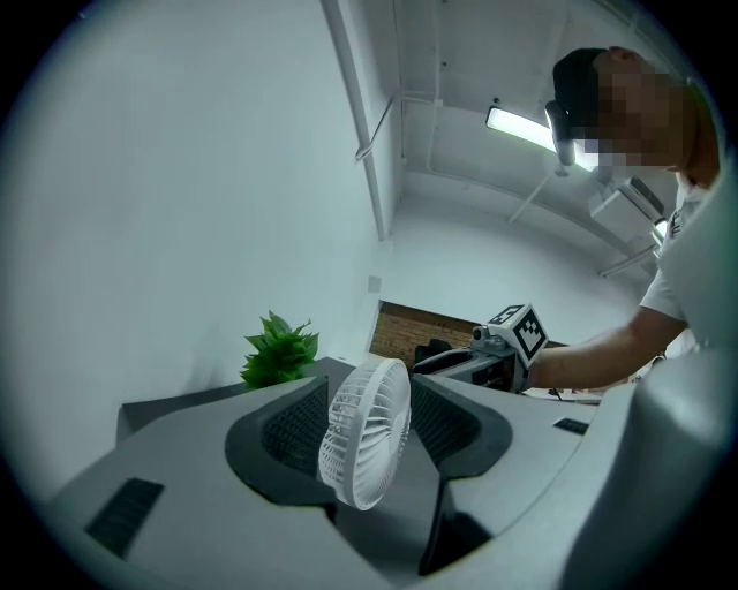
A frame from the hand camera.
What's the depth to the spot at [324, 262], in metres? 0.95
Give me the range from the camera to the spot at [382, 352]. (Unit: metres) 2.21
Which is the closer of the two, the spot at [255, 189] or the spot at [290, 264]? spot at [255, 189]
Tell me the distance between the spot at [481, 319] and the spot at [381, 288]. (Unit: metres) 1.34
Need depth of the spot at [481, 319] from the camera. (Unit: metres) 1.96
